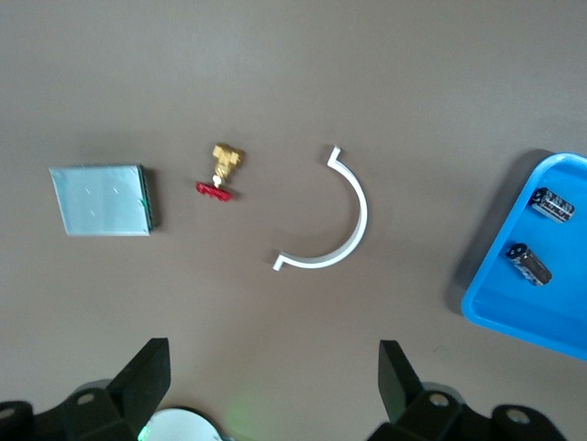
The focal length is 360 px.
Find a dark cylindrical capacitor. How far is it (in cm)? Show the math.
Position in the image: (520, 254)
Endpoints: (512, 245), (545, 283)
Apparent span = sqrt((545 - 512)**2 + (283 - 245)**2) = 50 px
Real span ~ 6.8 cm
Depth = focal length * real span / apparent span = 360 * 6.8 / 50 = 49.0 cm
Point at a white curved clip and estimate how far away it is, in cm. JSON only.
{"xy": [333, 257], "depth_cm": 51.7}
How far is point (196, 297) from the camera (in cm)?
58.4
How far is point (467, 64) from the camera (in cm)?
44.5
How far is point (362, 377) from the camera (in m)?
0.61
